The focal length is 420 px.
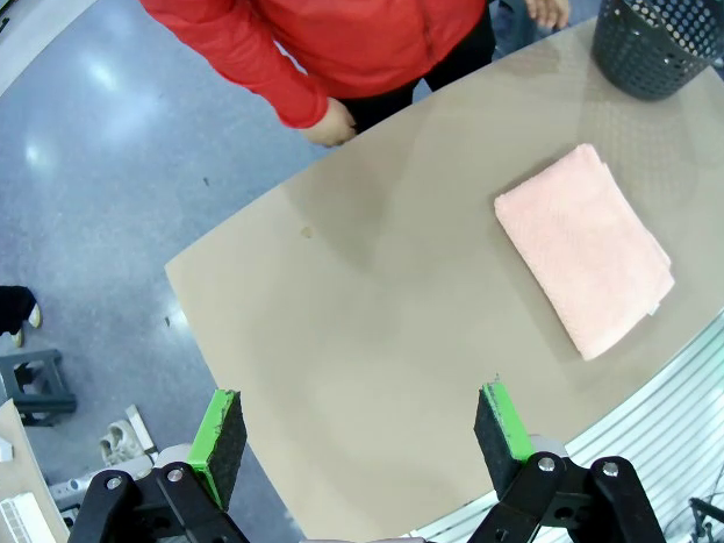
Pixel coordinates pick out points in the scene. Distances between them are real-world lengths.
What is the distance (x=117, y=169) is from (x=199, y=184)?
537 mm

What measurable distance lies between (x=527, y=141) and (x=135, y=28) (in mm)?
2517

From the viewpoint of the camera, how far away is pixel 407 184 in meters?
0.669

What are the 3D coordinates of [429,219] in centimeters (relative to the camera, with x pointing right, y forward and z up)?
(10.6, 65.4, 8.2)

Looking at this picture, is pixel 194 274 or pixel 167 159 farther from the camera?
pixel 167 159

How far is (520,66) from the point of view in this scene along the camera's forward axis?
2.226 feet

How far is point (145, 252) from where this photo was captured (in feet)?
5.674

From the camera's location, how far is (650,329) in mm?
568

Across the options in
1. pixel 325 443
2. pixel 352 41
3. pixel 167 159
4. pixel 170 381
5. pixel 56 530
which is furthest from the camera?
pixel 167 159

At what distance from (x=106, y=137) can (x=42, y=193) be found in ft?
1.801

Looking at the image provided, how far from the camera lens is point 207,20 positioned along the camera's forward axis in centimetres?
41.7

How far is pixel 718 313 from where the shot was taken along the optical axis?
0.549 meters

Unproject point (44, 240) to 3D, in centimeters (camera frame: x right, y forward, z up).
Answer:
(-174.5, 185.7, 18.2)

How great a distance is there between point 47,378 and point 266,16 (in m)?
2.019

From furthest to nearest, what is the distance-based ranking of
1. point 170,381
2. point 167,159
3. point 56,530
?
point 167,159 → point 170,381 → point 56,530

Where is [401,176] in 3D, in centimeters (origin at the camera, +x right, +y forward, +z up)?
(6.4, 67.3, 15.5)

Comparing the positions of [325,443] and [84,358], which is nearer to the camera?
[325,443]

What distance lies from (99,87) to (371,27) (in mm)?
2252

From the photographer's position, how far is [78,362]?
171.1 cm

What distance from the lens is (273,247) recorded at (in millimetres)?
683

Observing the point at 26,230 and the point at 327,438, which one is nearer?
the point at 327,438

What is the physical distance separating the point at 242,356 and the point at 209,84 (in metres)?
1.665

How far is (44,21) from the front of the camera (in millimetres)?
2077
